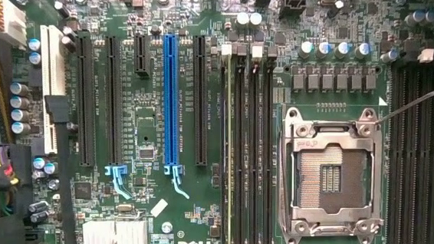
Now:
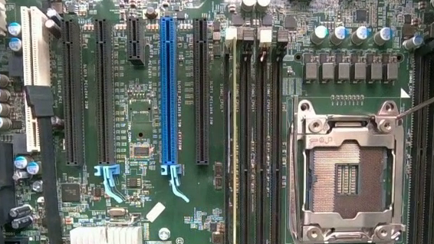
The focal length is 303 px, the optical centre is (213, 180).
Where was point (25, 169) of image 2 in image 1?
[43, 169]
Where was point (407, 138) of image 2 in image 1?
[385, 142]
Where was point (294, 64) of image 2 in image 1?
[283, 75]
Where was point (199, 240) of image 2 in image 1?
[198, 233]
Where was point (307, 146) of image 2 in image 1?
[294, 149]
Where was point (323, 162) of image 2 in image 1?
[310, 163]
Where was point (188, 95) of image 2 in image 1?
[188, 103]
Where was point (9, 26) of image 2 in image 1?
[29, 42]
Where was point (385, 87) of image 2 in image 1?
[364, 95]
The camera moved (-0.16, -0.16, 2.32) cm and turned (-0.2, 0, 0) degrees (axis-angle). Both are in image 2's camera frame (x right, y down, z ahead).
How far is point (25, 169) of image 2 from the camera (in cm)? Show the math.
Match in image 1: (43, 169)
Lens distortion: small
Corrected for the turn = (43, 169) rotated by (0.2, 0, 0) degrees = (43, 168)
Parallax in x = 43 - 25 = 18 px
Pixels from centre = 43 - 213 = -170 px
Depth = (focal length · move right - pixels from centre · move ahead) / parallax = (303 · (-0.16) - (-170) · 2.32) / 18 = (-48.48 - (-394.4)) / 18 = 345.92 / 18 = 19.2 cm
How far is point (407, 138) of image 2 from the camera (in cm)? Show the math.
Match in image 1: (385, 142)
Lens distortion: small
Corrected for the turn = (385, 142) rotated by (0.2, 0, 0) degrees = (385, 141)
Parallax in x = 385 - 407 = -22 px
Pixels from centre = 385 - 213 = 172 px
Depth = (focal length · move right - pixels from centre · move ahead) / parallax = (303 · (-0.16) - 172 · 2.32) / (-22) = (-48.48 - 399.04) / (-22) = -447.52 / (-22) = 20.3 cm
